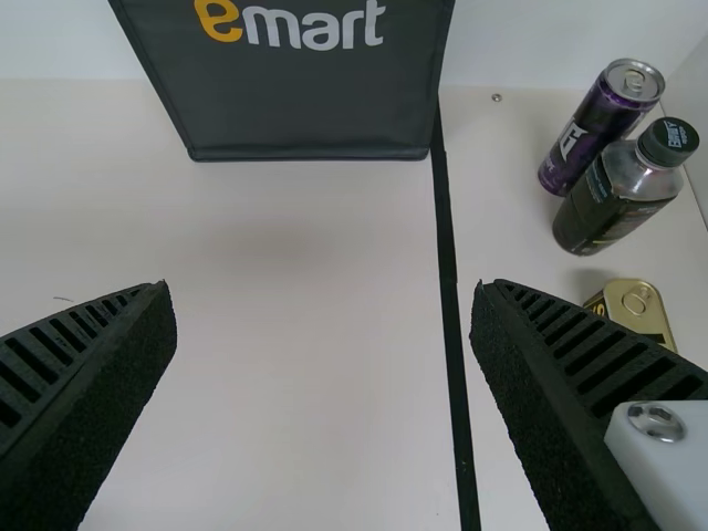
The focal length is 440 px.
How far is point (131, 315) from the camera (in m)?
0.095
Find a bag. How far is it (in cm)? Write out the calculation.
Position in the image: (304, 105)
Edge pixels: (151, 80), (438, 80)
Apparent span = 438 - 151 = 287 px
Actual span ≈ 27.8 cm
Depth = focal length * actual span / apparent span = 440 * 27.8 / 287 = 42.6 cm
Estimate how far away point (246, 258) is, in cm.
47.8
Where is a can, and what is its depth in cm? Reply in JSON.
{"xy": [592, 131], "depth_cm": 42.6}
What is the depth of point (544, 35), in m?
0.526
